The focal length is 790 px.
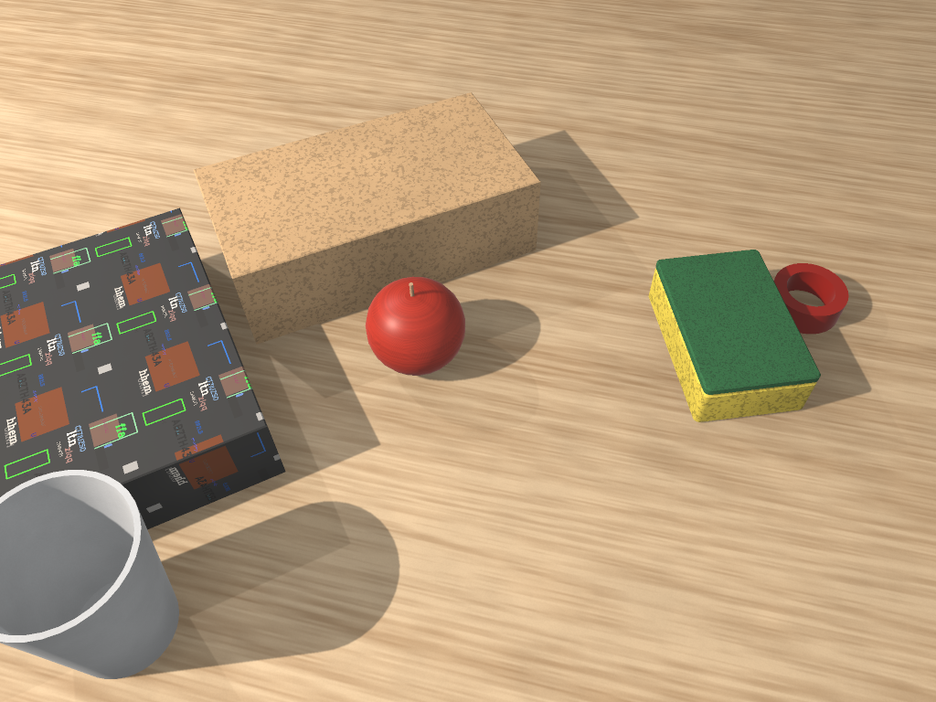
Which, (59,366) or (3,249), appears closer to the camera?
(59,366)

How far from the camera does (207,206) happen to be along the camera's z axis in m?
0.531

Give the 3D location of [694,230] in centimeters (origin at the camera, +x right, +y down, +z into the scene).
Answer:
(17.3, -9.2, 60.3)

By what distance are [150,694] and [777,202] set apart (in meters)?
0.545

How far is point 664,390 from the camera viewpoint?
512 millimetres

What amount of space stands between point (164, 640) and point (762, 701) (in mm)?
306

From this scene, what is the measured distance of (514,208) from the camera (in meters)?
0.549

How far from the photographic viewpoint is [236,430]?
1.435ft

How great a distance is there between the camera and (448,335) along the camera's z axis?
0.488 meters

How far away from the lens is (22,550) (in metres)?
0.383

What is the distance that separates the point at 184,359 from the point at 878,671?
415mm

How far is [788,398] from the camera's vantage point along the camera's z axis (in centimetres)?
48.6

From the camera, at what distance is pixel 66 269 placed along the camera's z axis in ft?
1.696

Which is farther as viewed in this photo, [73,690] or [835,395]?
[835,395]

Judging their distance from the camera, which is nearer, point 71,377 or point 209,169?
point 71,377

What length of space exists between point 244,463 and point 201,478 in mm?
25

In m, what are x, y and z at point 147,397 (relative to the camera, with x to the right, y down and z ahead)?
(-0.184, 0.026, 0.452)
